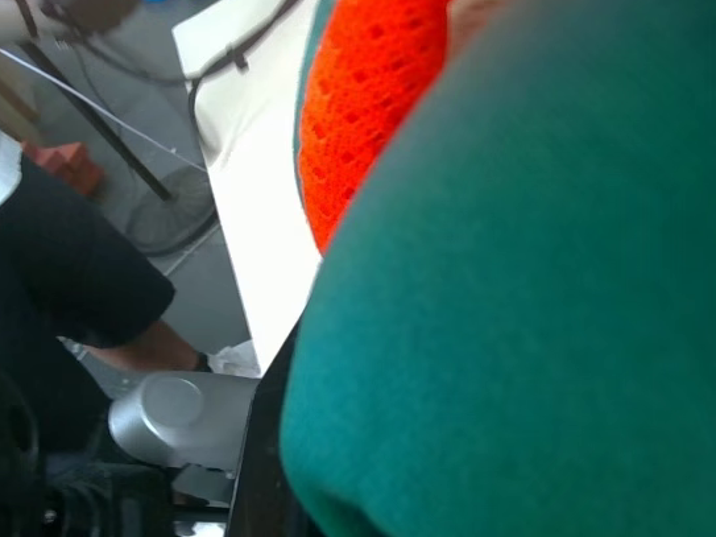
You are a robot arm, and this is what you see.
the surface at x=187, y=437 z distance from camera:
44.0cm
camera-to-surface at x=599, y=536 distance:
4.9cm
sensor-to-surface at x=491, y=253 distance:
5.1cm
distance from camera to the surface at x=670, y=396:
4.7cm
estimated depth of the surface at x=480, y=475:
5.1cm
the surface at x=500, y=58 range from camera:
5.6cm
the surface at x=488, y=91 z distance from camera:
5.5cm
